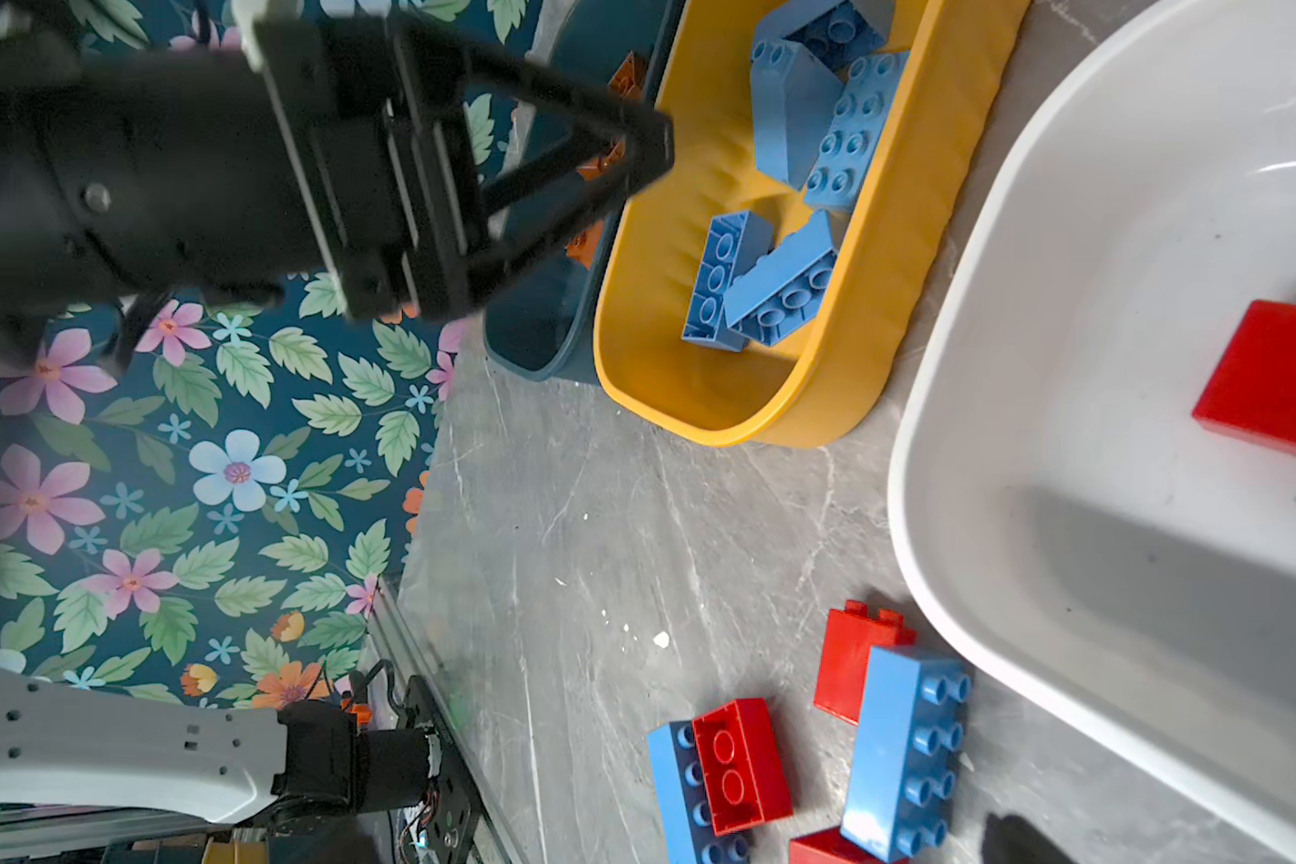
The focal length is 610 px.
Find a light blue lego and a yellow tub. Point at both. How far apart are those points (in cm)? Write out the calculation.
Light blue lego: pixel (917, 684), depth ≈ 20.7 cm
Yellow tub: pixel (794, 391), depth ≈ 21.9 cm
Gap in the image plane ≈ 10.1 cm
Depth gap = 21.9 − 20.7 = 1.2 cm
Distance = √(gap in the image plane² + depth gap²) = √(10.1² + 1.2²) = 10.2 cm
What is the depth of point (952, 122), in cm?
22.7
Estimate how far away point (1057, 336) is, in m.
0.20
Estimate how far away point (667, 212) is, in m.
0.33
